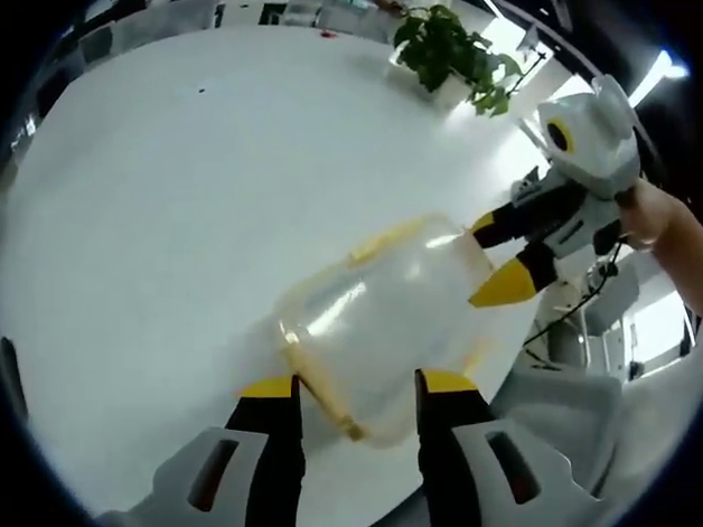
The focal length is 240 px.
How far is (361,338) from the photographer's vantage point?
19.2cm

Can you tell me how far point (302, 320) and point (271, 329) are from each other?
2.6 cm

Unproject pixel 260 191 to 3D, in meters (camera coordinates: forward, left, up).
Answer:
(0.218, 0.092, 0.071)

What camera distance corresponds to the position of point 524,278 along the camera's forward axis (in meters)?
0.13

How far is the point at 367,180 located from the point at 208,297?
219 mm

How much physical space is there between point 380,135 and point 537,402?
1.472ft

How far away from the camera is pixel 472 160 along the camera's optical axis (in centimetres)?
44.5

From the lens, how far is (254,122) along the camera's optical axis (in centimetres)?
25.6

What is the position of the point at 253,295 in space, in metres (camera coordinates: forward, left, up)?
(0.179, 0.079, -0.026)

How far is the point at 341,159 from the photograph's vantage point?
280 mm

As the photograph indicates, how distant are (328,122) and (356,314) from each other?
27.6cm

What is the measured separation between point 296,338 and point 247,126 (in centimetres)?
26.1

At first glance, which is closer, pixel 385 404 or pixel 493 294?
pixel 493 294

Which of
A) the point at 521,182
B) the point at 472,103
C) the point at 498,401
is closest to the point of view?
the point at 498,401

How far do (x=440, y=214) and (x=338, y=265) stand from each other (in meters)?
0.18

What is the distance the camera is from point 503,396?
0.23 meters

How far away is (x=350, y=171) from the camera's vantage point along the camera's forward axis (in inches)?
10.86

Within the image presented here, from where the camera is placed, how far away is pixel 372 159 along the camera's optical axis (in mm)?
303

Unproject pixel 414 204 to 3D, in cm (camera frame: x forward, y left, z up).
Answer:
(29.6, -8.2, 7.7)

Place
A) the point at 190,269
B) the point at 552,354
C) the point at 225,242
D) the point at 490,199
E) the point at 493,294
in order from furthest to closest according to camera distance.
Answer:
the point at 552,354 → the point at 490,199 → the point at 225,242 → the point at 190,269 → the point at 493,294

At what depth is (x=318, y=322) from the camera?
0.18 metres

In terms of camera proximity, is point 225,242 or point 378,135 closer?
point 225,242

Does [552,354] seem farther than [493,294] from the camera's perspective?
Yes
